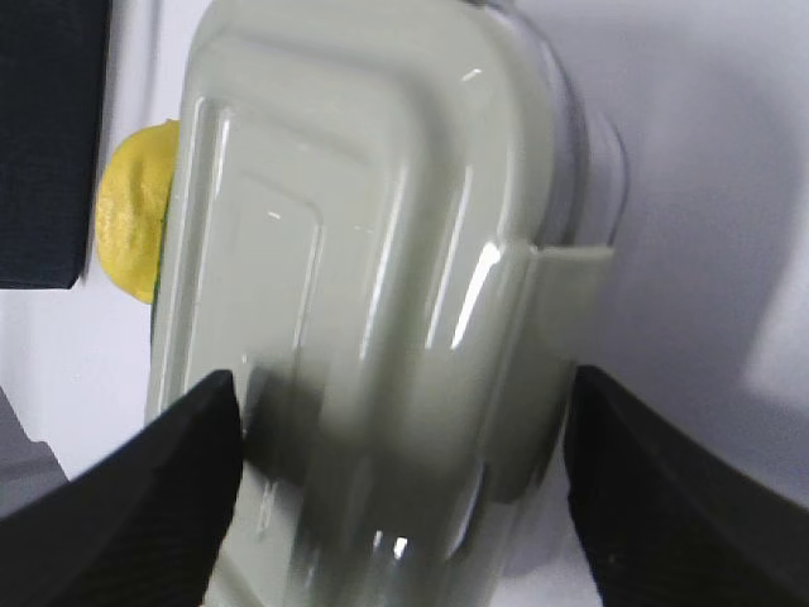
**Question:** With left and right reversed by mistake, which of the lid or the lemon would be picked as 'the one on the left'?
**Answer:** the lid

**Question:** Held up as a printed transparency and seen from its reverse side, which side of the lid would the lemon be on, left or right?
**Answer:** right

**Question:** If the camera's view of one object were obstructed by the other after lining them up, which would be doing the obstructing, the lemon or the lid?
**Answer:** the lid

